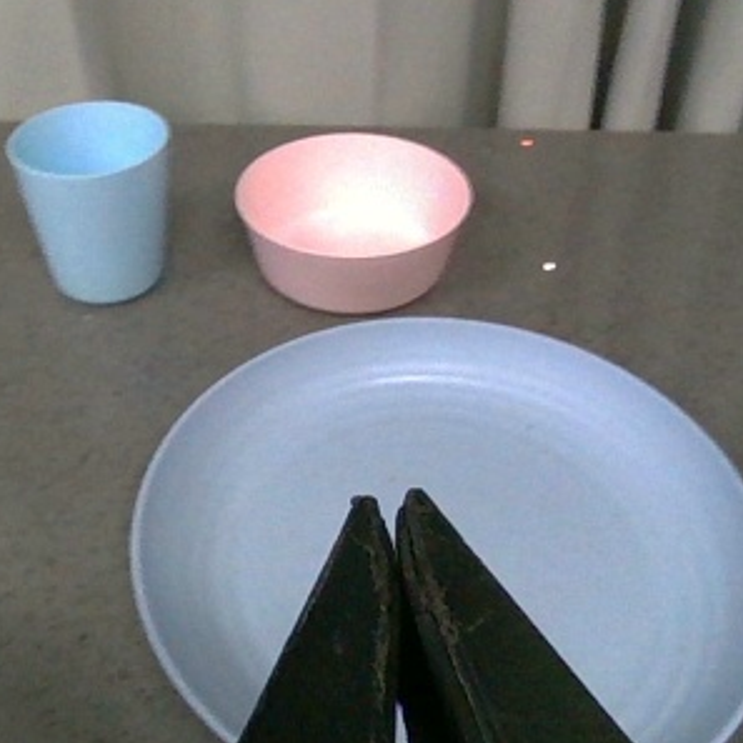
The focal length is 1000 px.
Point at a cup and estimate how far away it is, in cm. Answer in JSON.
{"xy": [93, 208], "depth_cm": 46.1}
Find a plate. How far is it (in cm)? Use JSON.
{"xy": [599, 504], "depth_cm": 38.6}
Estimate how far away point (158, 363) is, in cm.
47.1
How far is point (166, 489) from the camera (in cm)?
37.3
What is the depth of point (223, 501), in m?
0.387
